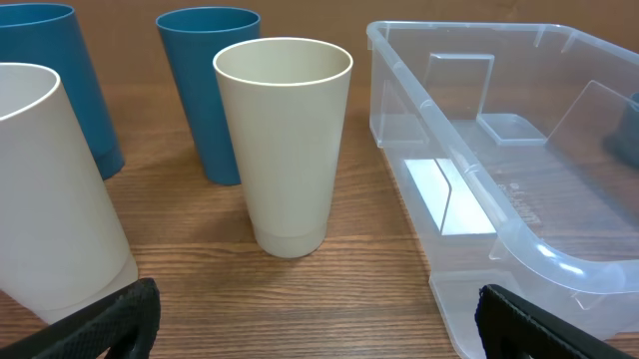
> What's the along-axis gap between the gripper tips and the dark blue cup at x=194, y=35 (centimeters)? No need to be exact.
21 cm
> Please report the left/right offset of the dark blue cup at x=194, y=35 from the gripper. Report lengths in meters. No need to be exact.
Left: 0.10 m
